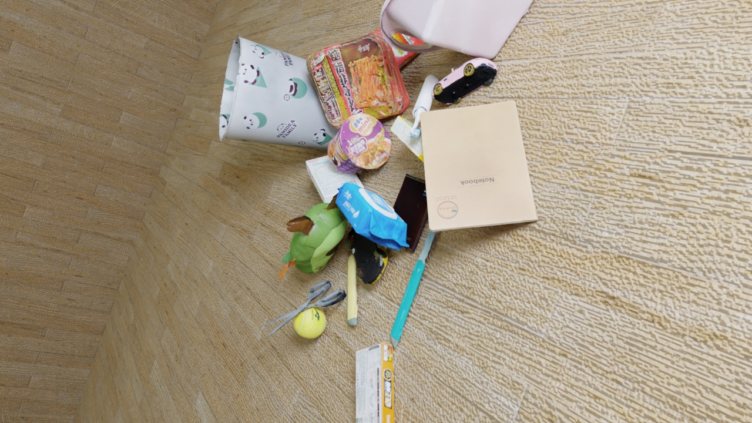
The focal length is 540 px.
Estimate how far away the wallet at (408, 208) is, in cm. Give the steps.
Edges: (406, 174), (412, 252)
Real size across the line of sight: about 13.8 cm
Size in pixels = sqrt((412 - 406)^2 + (252 - 174)^2) = 78 px
Distance = focal length * real size / size in pixels = 540 * 13.8 / 78 = 95.5 cm
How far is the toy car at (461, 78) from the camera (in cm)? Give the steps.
Edges: (433, 98), (495, 63)
Real size across the line of sight: about 11.7 cm
Size in pixels = sqrt((495 - 433)^2 + (98 - 63)^2) = 71 px
Distance = focal length * real size / size in pixels = 540 * 11.7 / 71 = 89.0 cm
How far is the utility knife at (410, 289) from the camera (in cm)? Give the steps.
Edges: (432, 231), (392, 345)
Real size across the line of sight: about 19.8 cm
Size in pixels = sqrt((432 - 392)^2 + (345 - 231)^2) = 121 px
Distance = focal length * real size / size in pixels = 540 * 19.8 / 121 = 88.4 cm
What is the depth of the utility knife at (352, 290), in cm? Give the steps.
Edges: (351, 254), (352, 325)
Real size across the line of sight: about 13.7 cm
Size in pixels = sqrt((352 - 351)^2 + (325 - 254)^2) = 71 px
Distance = focal length * real size / size in pixels = 540 * 13.7 / 71 = 104.2 cm
